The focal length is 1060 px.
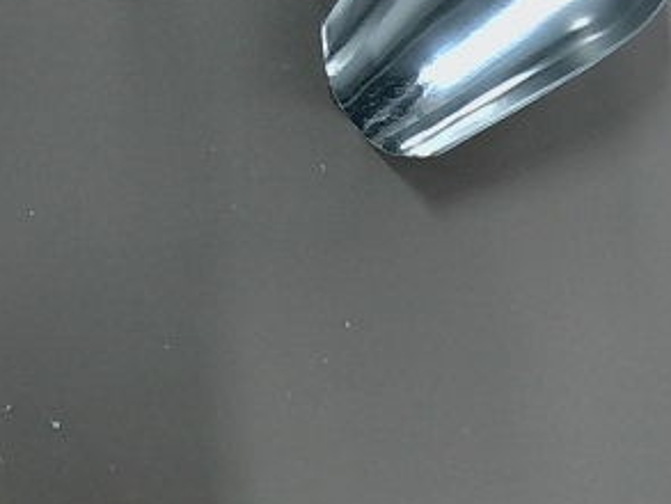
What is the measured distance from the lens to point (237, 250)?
41.3cm

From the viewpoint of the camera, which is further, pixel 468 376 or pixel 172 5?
pixel 172 5

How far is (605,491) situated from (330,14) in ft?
0.68

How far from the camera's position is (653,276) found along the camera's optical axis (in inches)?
15.78

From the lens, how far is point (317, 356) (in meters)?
0.41

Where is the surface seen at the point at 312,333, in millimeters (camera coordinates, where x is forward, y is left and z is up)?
(407, 9, -31)

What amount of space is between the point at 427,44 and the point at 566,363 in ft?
0.43

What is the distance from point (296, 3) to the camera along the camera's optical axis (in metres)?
0.42

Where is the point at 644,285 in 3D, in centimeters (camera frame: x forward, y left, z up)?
(40.0, -11.9, -1.3)

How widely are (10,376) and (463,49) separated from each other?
0.697 feet

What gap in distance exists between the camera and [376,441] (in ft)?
1.31

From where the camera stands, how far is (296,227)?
16.23 inches

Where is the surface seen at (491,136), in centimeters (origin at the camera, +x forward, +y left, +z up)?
(41.2, -6.1, 4.5)

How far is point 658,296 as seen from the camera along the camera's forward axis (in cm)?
40.0

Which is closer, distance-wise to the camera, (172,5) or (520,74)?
(520,74)

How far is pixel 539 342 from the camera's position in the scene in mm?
400

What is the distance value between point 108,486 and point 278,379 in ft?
0.25

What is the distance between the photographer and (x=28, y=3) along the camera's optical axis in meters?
0.43

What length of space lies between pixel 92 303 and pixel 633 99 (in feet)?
0.73

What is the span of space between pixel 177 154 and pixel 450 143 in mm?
106
